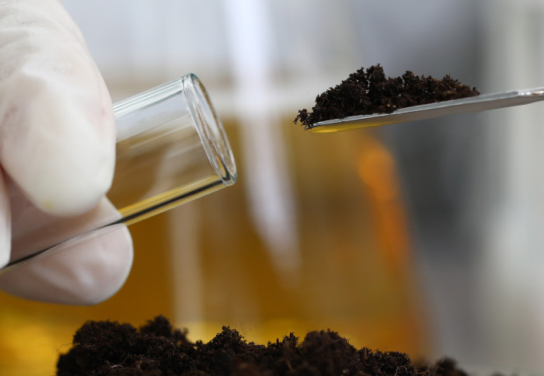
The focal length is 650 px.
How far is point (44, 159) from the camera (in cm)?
8.0
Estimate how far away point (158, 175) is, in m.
0.100
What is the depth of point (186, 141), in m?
0.099
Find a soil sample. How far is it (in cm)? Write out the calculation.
Location: (381, 94)
Endpoints: (299, 111), (475, 88)
Span in pixels = sqrt((475 - 299)**2 + (111 - 88)**2) = 177 px
True span ~ 2.6 cm
Depth = focal length * true span / span in pixels = 650 * 2.6 / 177 = 9.5 cm
